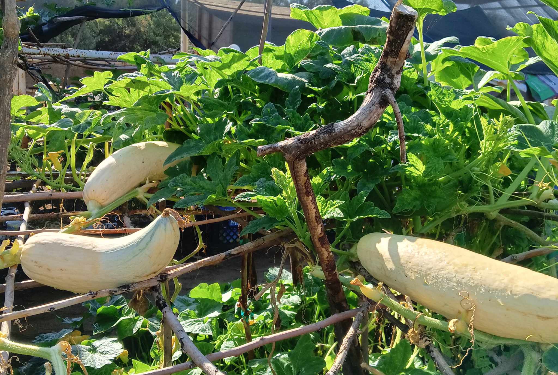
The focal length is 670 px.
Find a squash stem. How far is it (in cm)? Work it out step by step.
Location: (431, 320)
Opposite edges: (312, 273), (527, 344)
Size in the image = sqrt((527 - 312)^2 + (344 - 273)^2) = 226 px
Physical size: about 38.0 cm
Depth = focal length * physical size / size in the image = 670 * 38.0 / 226 = 112.7 cm
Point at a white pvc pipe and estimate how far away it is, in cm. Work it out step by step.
Location: (88, 54)
Opposite edges: (21, 49), (177, 61)
Size in the image = sqrt((177 - 21)^2 + (61 - 49)^2) = 156 px
Physical size: about 99.7 cm
Depth = focal length * physical size / size in the image = 670 * 99.7 / 156 = 428.2 cm
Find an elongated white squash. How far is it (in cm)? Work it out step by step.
Location: (101, 257)
Opposite edges: (23, 268), (177, 245)
Size in the image = sqrt((177 - 23)^2 + (268 - 245)^2) = 156 px
Physical size: about 29.7 cm
Depth = focal length * physical size / size in the image = 670 * 29.7 / 156 = 127.6 cm
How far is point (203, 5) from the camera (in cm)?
482.6
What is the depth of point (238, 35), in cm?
477.3
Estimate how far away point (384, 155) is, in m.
1.289
